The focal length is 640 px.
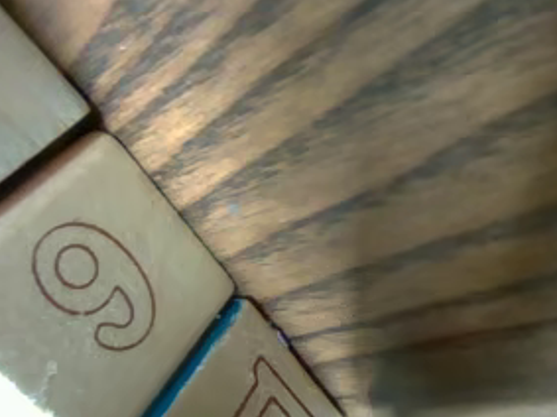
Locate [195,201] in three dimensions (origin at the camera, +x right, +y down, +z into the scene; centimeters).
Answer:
(-1.0, -0.1, 8.5)

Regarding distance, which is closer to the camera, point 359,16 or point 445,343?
point 359,16

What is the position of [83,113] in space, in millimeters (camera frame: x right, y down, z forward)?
(-23, -11, 82)

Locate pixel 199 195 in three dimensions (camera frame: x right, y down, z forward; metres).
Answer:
(-0.010, -0.002, 0.084)

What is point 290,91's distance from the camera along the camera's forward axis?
0.065 meters

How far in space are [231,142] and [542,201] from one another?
0.115 ft

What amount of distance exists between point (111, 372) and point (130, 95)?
0.033m

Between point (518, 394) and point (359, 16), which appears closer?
point (359, 16)

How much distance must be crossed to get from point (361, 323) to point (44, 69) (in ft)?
0.162

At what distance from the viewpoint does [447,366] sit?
0.265 feet

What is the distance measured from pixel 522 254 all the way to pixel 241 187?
0.034 metres

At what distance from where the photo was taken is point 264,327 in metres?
0.093

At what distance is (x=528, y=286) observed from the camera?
0.065m

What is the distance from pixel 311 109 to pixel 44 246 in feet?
0.111

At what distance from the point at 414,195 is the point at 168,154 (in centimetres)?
3.2

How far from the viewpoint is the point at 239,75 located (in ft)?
0.221

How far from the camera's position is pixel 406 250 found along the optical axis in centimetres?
7.1

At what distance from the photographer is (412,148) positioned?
0.202 feet

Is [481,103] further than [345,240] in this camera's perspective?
No

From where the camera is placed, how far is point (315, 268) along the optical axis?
0.081m

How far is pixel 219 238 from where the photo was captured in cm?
8.8
